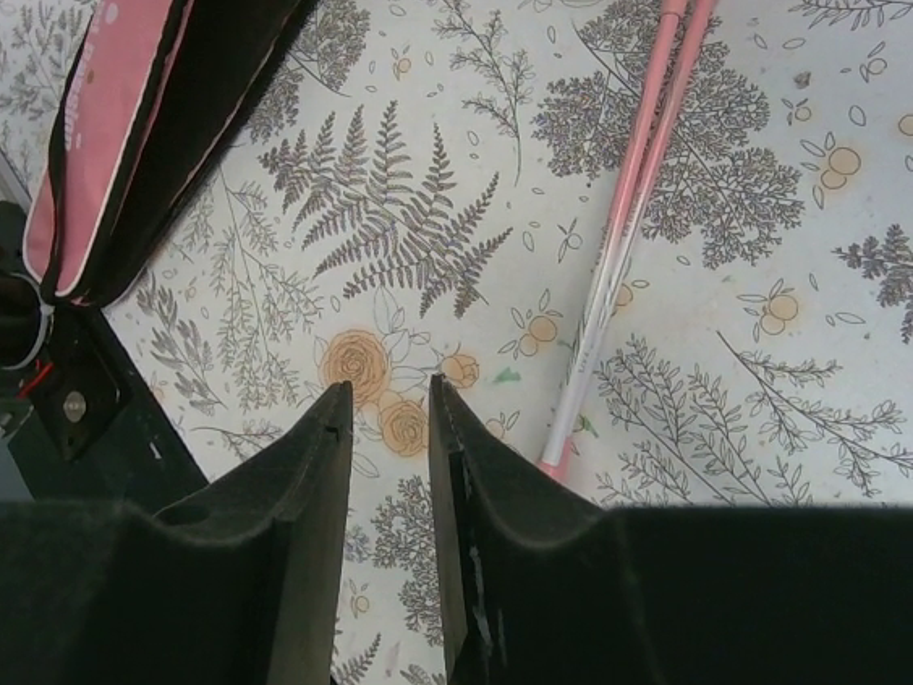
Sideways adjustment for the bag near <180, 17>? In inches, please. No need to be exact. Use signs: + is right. -4
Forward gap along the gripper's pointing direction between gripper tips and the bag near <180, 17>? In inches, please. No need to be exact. 9
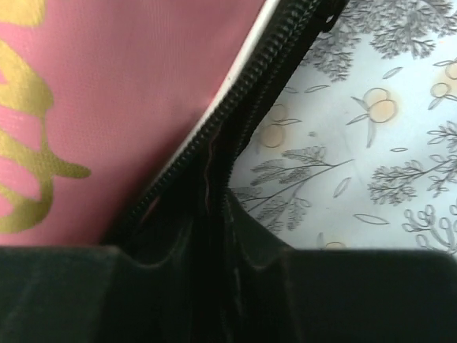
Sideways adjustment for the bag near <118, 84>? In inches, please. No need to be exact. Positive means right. -1
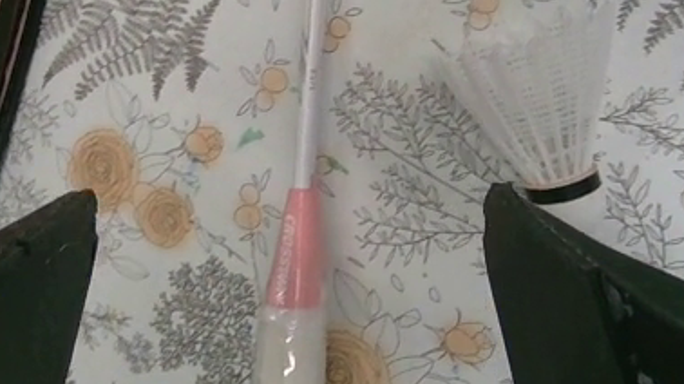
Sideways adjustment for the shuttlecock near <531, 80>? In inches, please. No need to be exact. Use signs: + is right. 4
